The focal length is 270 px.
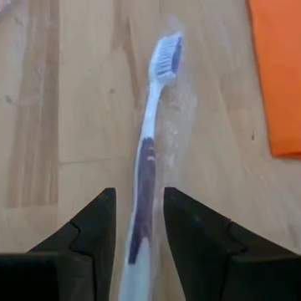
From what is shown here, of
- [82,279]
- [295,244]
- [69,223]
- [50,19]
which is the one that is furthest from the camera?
[50,19]

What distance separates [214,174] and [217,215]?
0.060m

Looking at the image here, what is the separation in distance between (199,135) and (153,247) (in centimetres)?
6.2

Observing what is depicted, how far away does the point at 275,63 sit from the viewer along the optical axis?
16.9 cm

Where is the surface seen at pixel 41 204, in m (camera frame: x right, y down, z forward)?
(-0.054, 0.027, 0.127)

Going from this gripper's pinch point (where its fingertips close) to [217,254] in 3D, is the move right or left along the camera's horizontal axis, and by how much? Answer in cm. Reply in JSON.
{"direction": "right", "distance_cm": 2.0}

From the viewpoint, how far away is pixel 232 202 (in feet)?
0.441

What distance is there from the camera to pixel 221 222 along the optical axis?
7.6 centimetres

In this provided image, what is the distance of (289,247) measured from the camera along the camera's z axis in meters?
0.128

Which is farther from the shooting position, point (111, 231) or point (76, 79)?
point (76, 79)

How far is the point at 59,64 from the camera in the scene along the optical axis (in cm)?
16.3

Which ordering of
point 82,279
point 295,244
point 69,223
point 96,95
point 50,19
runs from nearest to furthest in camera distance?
1. point 82,279
2. point 69,223
3. point 295,244
4. point 96,95
5. point 50,19

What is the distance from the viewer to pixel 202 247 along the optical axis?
0.072m

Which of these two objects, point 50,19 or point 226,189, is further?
point 50,19

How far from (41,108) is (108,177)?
0.058 meters

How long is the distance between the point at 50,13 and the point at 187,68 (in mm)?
104

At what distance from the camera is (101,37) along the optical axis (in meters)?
0.173

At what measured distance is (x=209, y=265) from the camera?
0.069m

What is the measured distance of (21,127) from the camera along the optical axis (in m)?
0.144

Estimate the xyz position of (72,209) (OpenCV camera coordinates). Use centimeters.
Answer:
(-3.8, 2.9, 12.7)

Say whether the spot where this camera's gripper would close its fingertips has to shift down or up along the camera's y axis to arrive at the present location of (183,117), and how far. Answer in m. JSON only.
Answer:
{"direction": "up", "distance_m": 0.037}

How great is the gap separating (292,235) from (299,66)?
0.317ft

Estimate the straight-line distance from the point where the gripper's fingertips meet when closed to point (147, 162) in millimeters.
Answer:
30

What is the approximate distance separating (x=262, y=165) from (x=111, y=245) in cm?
9.2

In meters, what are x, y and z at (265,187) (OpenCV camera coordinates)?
(0.055, 0.018, 0.139)

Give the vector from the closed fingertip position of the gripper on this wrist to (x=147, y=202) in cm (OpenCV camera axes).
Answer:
(0.3, 0.6, 2.0)
